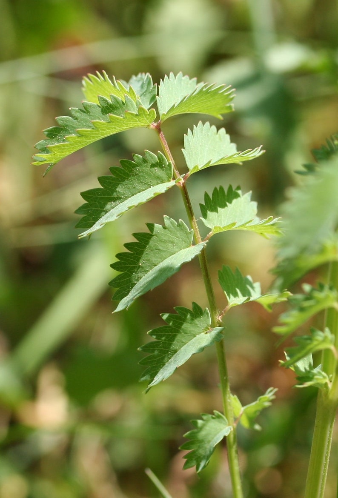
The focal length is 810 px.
**Question:** How long is the green leaflet at pixel (91, 126) in actual size? [cm]
**Answer:** 2.0

